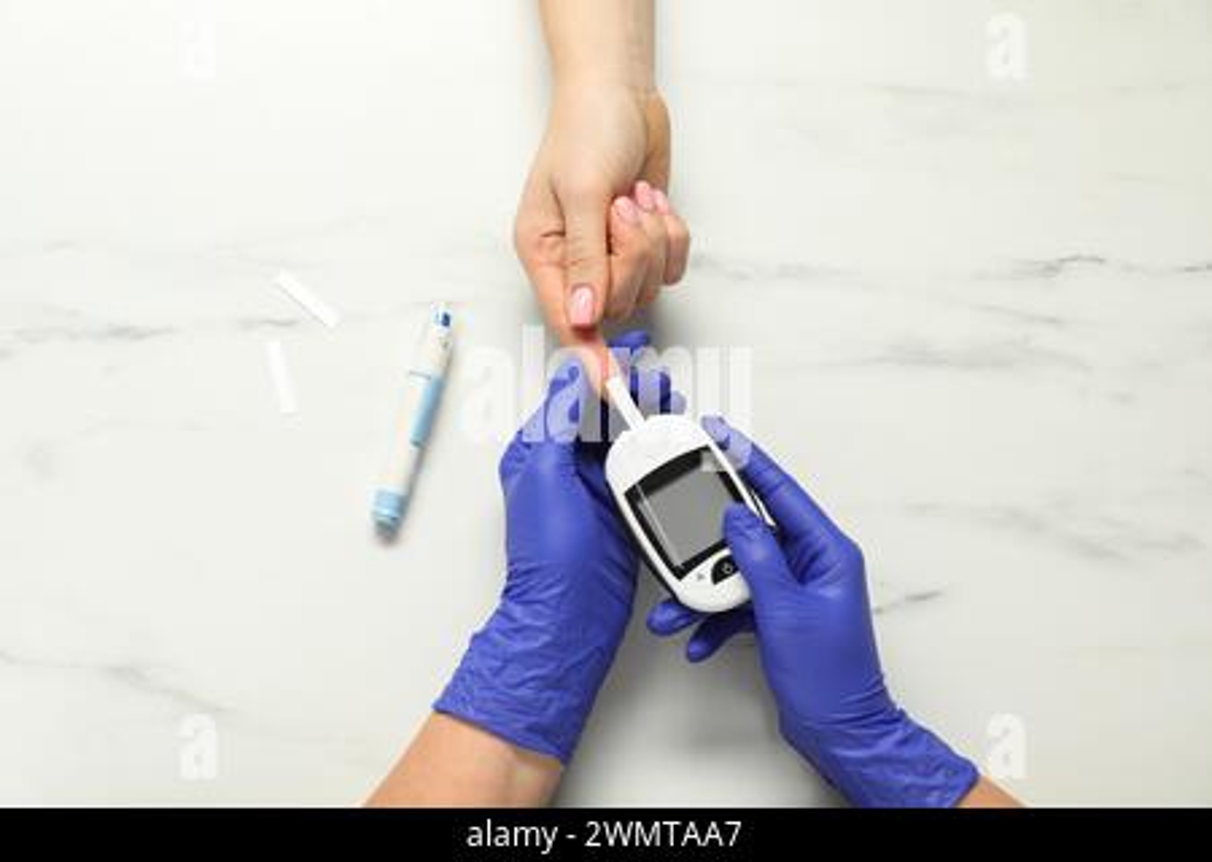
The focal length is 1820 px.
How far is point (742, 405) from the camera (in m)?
0.912
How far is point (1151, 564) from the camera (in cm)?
91.5
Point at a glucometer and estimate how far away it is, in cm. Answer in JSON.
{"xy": [677, 502], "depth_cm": 84.5}
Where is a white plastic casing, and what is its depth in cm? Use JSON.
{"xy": [650, 459], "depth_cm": 84.1}
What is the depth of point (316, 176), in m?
0.917
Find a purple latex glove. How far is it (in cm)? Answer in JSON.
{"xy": [558, 569], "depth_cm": 86.4}
